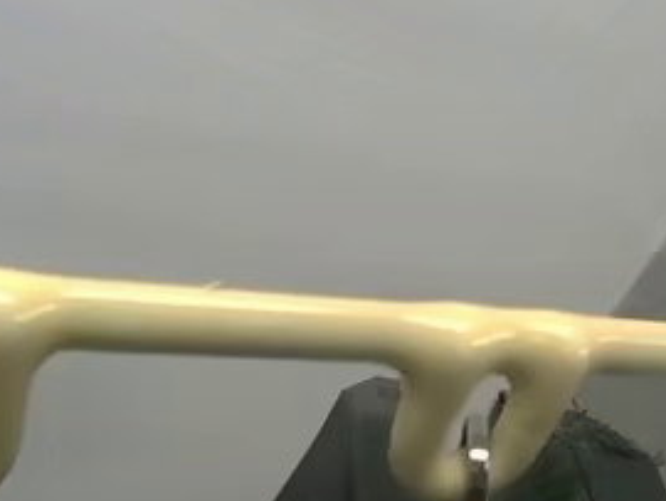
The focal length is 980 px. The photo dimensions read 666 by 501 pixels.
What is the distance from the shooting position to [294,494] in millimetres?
74

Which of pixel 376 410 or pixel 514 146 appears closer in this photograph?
pixel 376 410

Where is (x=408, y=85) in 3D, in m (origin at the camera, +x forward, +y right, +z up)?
(0.684, 0.053, 0.112)

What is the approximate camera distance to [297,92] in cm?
67.1

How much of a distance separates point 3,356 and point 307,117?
624mm

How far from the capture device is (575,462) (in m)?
0.07

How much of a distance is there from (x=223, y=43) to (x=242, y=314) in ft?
1.95

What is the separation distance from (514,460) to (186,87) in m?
0.60

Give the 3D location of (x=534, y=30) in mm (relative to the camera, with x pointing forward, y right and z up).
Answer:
(684, 140, 150)

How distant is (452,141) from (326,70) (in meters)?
0.11

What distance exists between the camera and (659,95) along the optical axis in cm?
73.8

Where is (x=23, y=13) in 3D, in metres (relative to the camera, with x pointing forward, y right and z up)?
(0.604, -0.184, 0.139)

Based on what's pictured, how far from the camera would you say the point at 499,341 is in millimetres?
70

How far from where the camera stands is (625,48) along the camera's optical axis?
0.71m

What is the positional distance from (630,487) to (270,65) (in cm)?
60.4

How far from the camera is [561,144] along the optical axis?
2.416ft

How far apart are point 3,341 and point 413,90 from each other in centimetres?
63.6

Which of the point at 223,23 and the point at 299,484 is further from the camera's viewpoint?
the point at 223,23

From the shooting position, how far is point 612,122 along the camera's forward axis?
0.74m

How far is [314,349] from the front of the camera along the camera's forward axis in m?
0.07

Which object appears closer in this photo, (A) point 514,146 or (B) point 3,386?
(B) point 3,386
